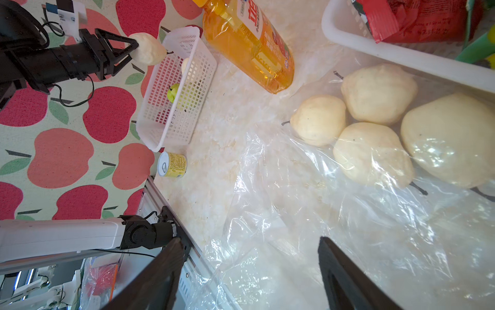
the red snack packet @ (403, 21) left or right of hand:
Right.
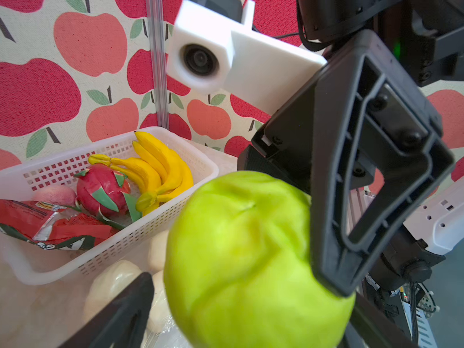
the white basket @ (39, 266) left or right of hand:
Left.
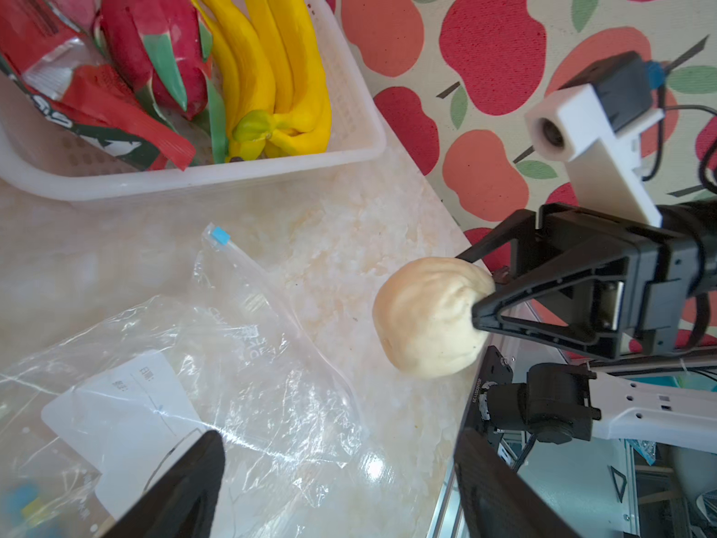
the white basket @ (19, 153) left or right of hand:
Left.
